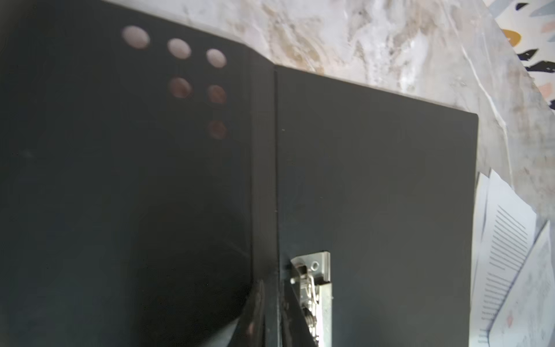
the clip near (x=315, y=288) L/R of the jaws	right
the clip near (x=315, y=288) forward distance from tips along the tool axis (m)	0.013
